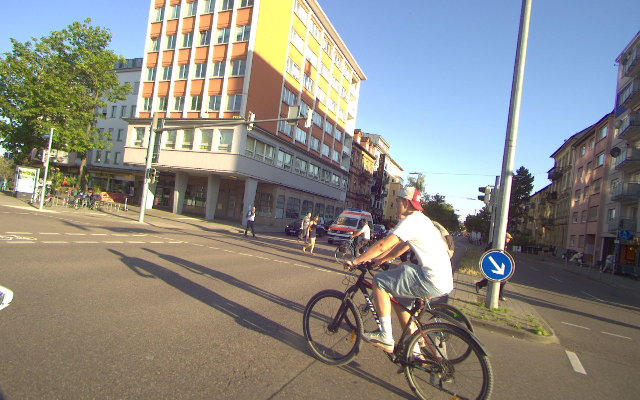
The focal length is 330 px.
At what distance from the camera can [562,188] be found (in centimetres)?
5008

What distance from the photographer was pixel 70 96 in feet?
86.6

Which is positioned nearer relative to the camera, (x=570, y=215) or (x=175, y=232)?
(x=175, y=232)

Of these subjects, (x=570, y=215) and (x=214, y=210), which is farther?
(x=570, y=215)

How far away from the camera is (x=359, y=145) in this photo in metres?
51.8

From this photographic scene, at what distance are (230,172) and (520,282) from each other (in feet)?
68.0

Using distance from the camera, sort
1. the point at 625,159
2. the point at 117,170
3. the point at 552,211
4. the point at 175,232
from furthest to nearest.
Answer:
the point at 552,211
the point at 117,170
the point at 625,159
the point at 175,232

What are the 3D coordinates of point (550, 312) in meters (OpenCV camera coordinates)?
(5.62, 2.45, 8.08)

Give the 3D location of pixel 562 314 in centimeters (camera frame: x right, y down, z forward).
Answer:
(595, 251, 811)

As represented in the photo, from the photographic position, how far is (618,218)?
30.1 meters

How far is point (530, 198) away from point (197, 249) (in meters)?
71.6

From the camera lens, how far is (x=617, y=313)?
9792mm

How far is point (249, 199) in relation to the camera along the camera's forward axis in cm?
2824

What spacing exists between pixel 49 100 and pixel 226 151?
41.6 ft

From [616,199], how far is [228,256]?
34584mm

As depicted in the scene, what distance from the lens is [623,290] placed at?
56.6 ft

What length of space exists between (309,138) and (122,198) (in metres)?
23.6

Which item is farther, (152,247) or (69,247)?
(152,247)

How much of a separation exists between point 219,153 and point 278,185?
715 centimetres

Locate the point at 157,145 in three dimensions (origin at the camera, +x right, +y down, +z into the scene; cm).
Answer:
(-981, -365, 1963)

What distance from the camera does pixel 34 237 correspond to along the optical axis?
877cm

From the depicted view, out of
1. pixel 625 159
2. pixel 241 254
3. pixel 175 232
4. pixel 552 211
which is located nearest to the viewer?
pixel 241 254

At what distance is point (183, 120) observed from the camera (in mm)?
28045
